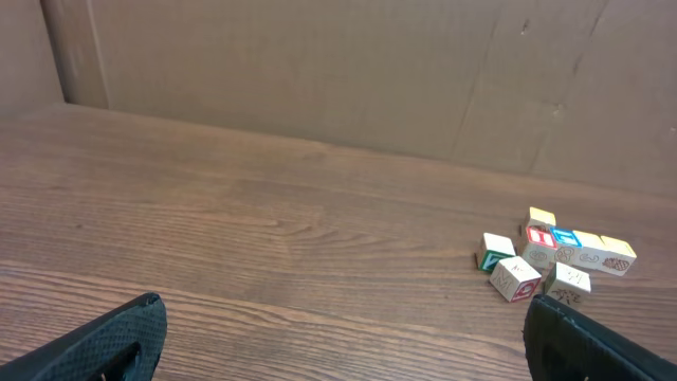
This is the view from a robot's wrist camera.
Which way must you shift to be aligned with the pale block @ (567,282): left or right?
right
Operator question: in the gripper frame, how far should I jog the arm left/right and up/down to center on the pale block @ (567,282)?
8.7 in right; 6.0 in down
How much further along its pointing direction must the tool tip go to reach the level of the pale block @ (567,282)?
around 7.4 in
